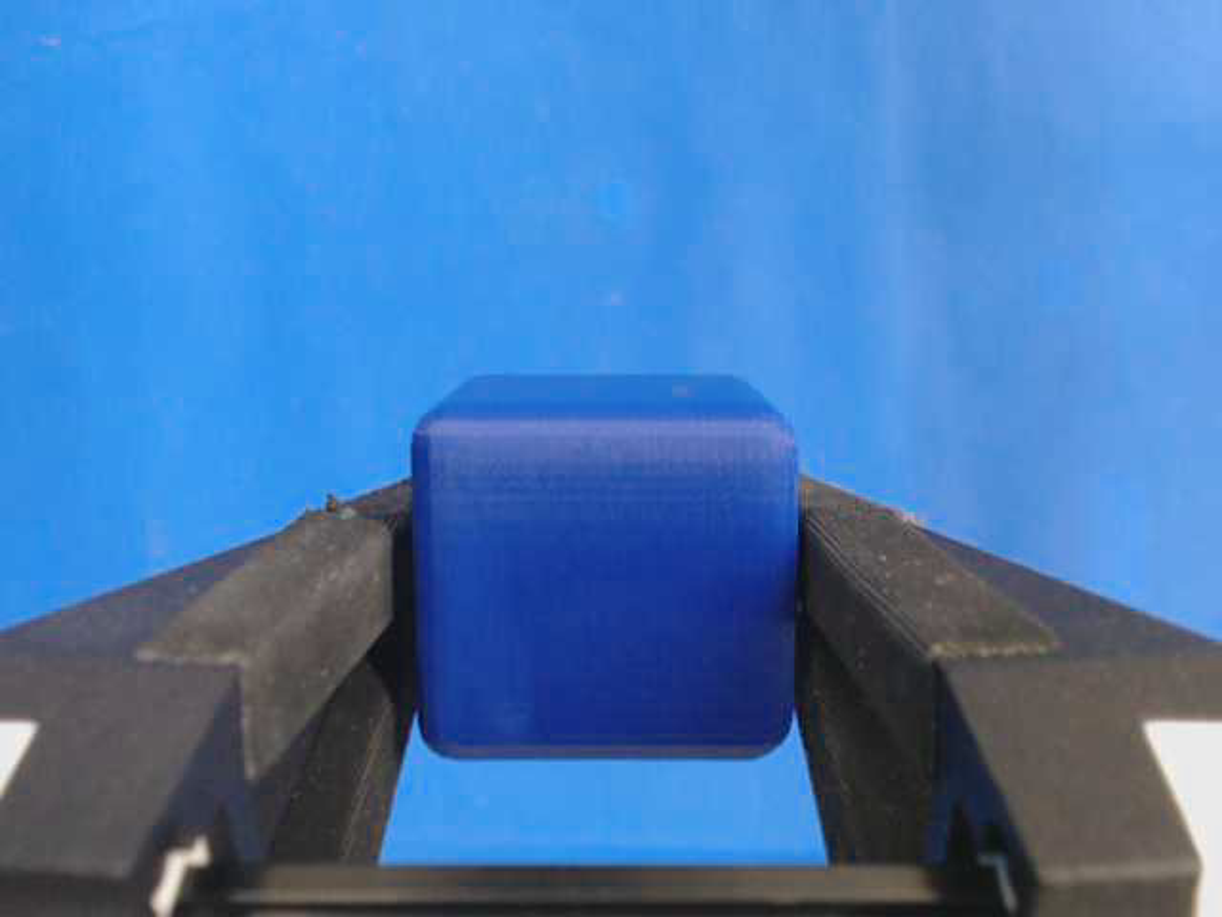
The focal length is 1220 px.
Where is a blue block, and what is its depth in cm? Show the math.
Position in the image: (606, 562)
Edge pixels: (415, 566), (797, 566)
Apparent size = 797 − 415 = 382 px
Physical size ≈ 4.0 cm
Distance from the camera = focal length × physical size / apparent size = 1220 × 4.0 / 382 = 12.8 cm
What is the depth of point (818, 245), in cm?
36.3
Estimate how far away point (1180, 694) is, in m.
0.089
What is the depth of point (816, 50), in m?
0.357
